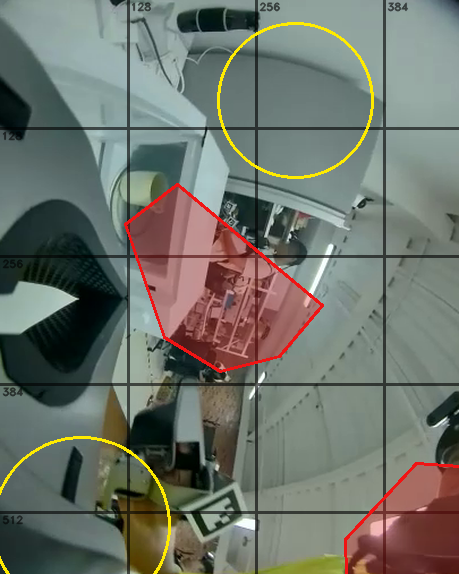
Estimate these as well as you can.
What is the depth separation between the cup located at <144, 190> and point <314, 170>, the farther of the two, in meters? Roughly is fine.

Roughly 0.21 m.

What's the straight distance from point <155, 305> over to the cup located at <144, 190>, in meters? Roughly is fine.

Roughly 0.26 m.

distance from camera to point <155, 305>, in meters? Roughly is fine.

Roughly 0.35 m.

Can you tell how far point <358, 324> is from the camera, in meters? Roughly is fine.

Roughly 2.01 m.

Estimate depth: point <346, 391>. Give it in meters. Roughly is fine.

Roughly 1.80 m.

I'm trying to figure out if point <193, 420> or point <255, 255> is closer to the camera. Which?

Point <193, 420>.

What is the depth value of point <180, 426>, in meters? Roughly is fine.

Roughly 0.14 m.

